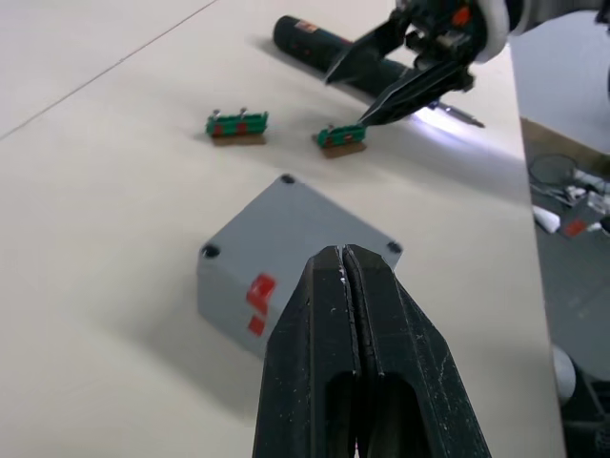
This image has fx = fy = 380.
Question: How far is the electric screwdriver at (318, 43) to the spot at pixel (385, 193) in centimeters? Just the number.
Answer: 18

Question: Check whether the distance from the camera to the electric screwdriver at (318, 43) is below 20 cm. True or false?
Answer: false

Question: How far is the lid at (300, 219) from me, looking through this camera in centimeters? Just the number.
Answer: 19

